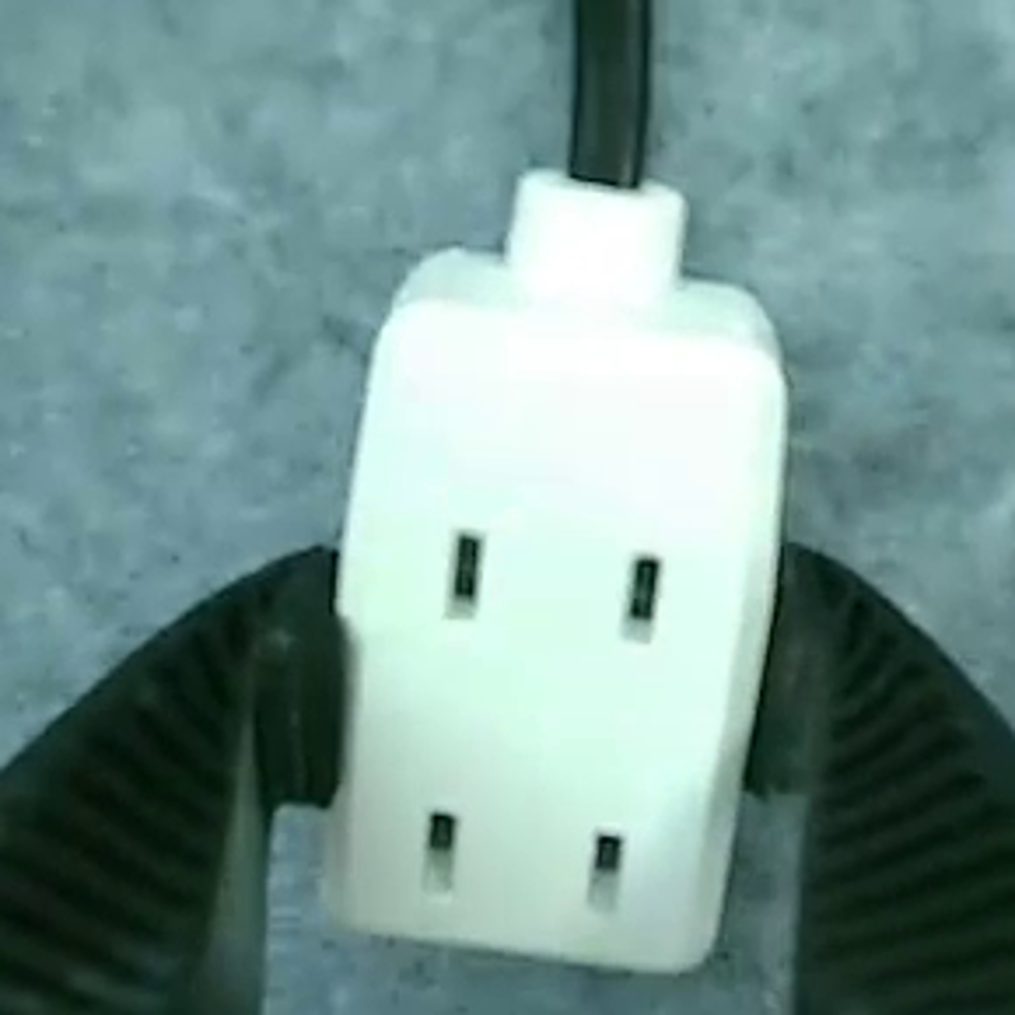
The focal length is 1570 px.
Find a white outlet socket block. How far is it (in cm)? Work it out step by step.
Location: (565, 477)
Edges: (502, 949), (613, 191)
Span in the image = √((613 - 502)² + (949 - 191)²) = 766 px
Physical span ≈ 5.6 cm
Distance = focal length × physical span / span in the image = 1570 × 5.6 / 766 = 11.5 cm
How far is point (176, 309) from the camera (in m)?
0.125
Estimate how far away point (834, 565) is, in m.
0.120
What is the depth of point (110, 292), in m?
0.125
